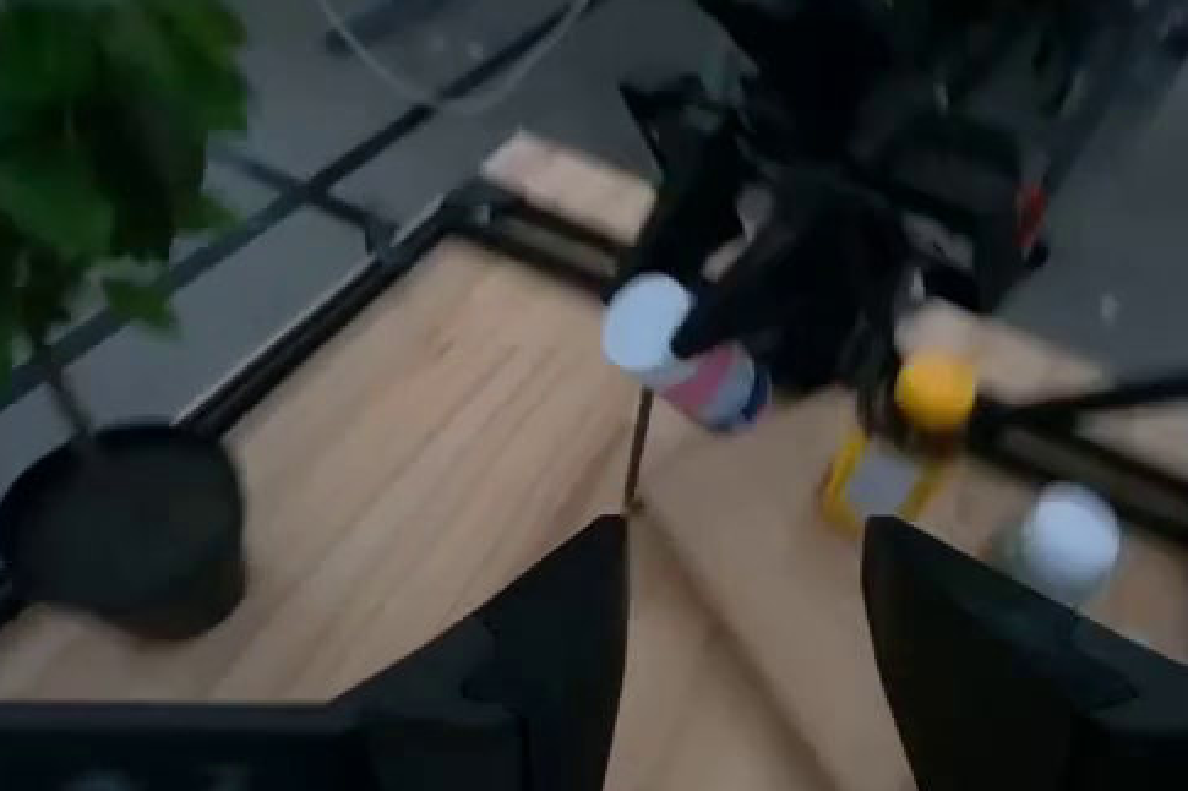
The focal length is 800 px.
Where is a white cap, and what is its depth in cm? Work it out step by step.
Location: (647, 307)
Endpoints: (642, 382), (650, 274)
Size in pixels = √((650 − 642)² + (382 − 274)²) = 108 px
Actual size ≈ 4.0 cm
Distance from the camera = focal length × actual size ÷ size in pixels = 800 × 4.0 ÷ 108 = 29.6 cm
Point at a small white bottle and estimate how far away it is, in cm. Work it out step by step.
Location: (1056, 549)
Endpoints: (1030, 512), (1103, 584)
Size in pixels = √((1103 − 1030)² + (584 − 512)²) = 103 px
Actual size ≈ 5.5 cm
Distance from the camera = focal length × actual size ÷ size in pixels = 800 × 5.5 ÷ 103 = 42.7 cm
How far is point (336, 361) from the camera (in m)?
0.646
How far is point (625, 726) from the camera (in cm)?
49.9
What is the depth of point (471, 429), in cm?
62.6
